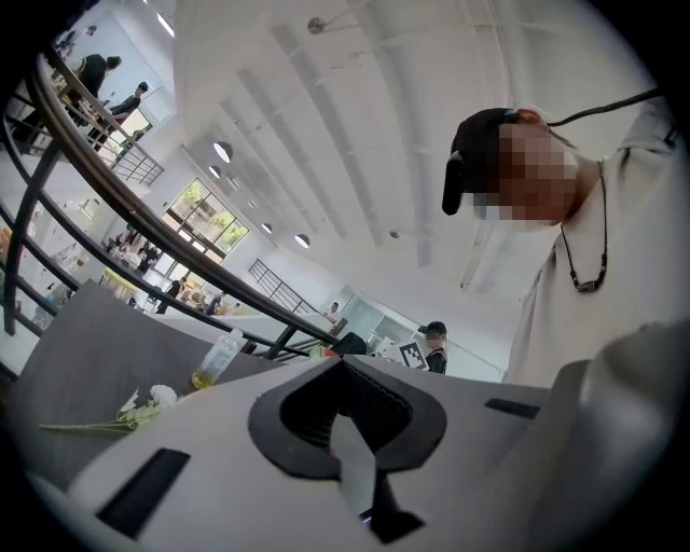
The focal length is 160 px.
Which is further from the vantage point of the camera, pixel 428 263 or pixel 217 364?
pixel 428 263

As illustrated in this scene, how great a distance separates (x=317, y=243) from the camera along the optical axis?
6463 millimetres

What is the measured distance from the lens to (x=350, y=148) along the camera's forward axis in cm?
268.2

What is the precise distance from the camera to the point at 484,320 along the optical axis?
272.6 centimetres

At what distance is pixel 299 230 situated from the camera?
692.1 centimetres

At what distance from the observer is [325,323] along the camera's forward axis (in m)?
3.67

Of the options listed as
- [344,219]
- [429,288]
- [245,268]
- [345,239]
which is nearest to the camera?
[429,288]

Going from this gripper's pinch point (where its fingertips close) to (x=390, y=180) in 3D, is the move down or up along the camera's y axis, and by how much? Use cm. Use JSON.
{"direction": "up", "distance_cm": 183.8}

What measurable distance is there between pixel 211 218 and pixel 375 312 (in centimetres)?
765.3

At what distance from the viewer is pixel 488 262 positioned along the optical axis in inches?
88.25

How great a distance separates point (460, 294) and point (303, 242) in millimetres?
4249

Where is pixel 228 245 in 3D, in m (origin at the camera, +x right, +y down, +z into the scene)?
(-5.136, -1.338, 6.465)

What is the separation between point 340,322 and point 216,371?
3.81m

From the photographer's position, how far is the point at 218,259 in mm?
6347

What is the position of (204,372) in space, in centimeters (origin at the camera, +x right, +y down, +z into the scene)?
(-35.6, 25.4, 31.0)

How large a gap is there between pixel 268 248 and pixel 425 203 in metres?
6.96

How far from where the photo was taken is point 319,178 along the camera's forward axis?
389.4 centimetres

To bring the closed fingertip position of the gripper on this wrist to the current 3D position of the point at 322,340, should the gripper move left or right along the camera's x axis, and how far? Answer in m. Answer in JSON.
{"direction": "left", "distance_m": 0.156}

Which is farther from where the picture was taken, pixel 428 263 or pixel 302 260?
pixel 302 260

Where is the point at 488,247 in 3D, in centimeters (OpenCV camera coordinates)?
(228.9, -42.5, 200.5)

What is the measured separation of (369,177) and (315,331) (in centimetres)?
317.0

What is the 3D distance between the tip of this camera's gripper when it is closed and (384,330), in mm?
5550

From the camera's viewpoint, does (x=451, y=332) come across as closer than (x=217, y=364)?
No

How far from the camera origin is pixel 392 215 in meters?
3.48

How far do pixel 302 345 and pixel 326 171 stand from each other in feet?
13.23

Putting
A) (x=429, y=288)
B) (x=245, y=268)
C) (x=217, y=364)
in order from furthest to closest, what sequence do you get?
(x=245, y=268) > (x=429, y=288) > (x=217, y=364)

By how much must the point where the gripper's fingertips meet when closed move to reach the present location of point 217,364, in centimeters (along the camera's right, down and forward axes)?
(-32.3, 17.6, 21.3)
